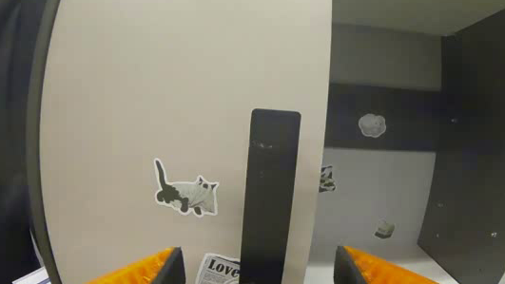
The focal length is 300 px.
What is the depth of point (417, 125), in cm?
51.2
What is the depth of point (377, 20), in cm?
47.5
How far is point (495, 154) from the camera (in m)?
0.297
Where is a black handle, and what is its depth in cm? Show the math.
Pixel: (275, 123)
Edges: (245, 198), (292, 202)
Apparent size = √((292 − 245)² + (202 − 198)²) = 47 px
True size ≈ 3.1 cm
Distance from the camera = focal length × true size ÷ apparent size = 300 × 3.1 ÷ 47 = 19.8 cm
